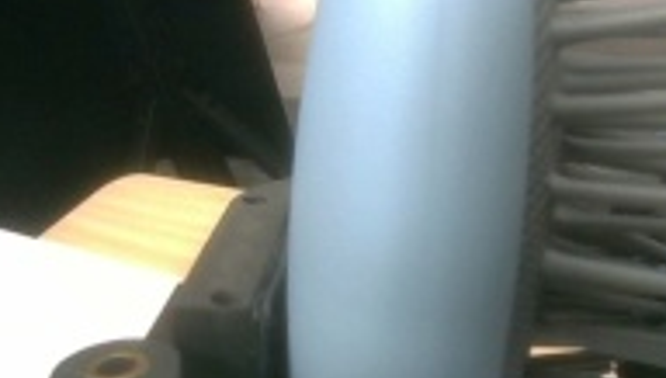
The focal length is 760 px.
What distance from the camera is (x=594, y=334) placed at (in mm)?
74

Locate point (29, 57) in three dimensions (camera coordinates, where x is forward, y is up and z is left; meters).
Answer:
(1.333, 0.226, 0.517)

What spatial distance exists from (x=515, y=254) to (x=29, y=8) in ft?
4.595

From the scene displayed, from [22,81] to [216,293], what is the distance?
4.487ft

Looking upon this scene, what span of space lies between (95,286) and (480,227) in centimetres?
39.4

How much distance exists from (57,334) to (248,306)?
13.86 inches

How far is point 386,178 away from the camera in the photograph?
2.36 inches

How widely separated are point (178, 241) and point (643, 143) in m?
0.419

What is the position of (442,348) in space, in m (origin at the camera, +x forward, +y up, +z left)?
(0.060, -0.013, -0.009)

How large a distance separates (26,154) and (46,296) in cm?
101.2

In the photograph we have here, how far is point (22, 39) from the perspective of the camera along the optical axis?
1318 millimetres

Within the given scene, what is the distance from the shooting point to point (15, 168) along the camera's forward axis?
1.346m

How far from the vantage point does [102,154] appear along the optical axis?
4.837 feet

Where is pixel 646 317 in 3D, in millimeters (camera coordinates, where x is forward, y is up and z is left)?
(74, -13, -32)

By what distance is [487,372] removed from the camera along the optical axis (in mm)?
61

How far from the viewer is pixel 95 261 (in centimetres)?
44.4

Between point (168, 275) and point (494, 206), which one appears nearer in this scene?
point (494, 206)

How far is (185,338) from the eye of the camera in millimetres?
75

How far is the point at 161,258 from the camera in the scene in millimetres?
458
